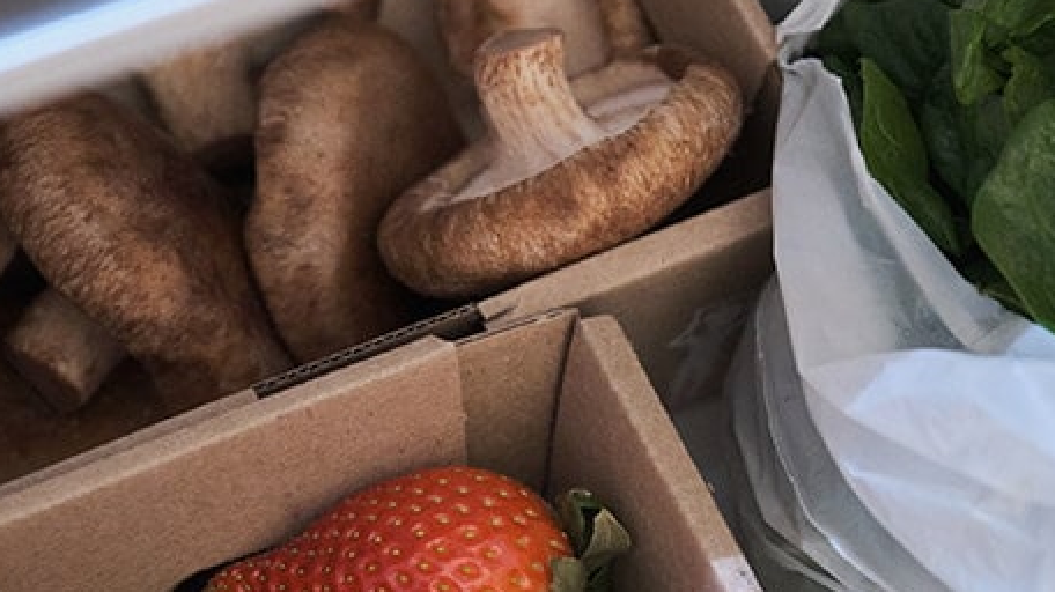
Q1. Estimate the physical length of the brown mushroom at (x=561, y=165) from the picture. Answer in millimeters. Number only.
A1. 60

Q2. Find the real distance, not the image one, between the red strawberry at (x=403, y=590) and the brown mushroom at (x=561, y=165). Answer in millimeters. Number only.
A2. 71

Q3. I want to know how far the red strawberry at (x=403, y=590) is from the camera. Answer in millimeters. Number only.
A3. 456

